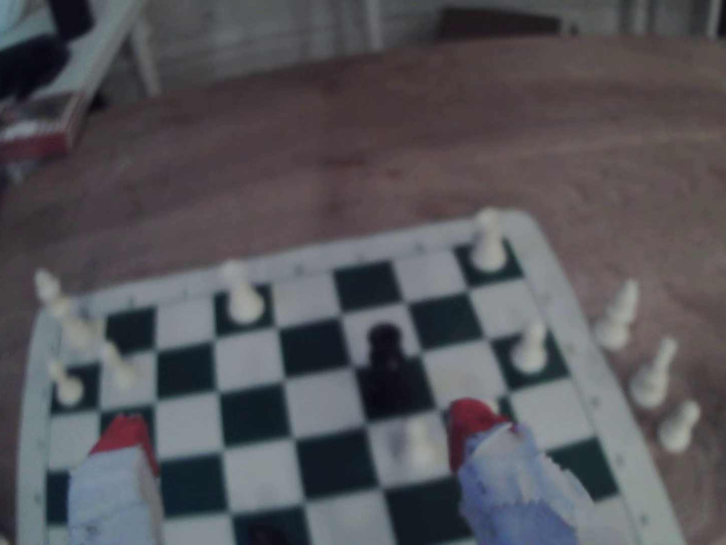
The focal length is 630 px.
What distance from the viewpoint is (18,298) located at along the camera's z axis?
0.523 ft

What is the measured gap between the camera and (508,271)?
15.5 centimetres

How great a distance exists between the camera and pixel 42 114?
187 mm

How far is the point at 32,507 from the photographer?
0.120m

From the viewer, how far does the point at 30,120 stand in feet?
0.607

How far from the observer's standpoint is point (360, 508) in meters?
0.120

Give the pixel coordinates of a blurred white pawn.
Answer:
(416, 442)

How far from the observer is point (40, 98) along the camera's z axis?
19.3cm
